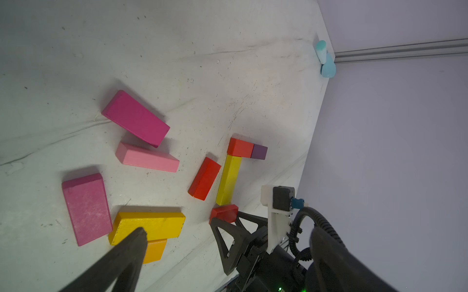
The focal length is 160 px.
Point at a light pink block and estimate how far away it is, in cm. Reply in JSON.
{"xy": [148, 158], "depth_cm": 17.3}
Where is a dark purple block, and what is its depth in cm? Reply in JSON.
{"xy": [259, 151], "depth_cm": 36.0}
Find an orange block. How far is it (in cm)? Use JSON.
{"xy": [154, 250], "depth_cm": 21.9}
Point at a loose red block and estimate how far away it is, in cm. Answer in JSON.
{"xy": [205, 178], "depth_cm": 26.0}
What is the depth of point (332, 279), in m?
0.081
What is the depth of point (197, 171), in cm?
26.4
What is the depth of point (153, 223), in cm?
21.0
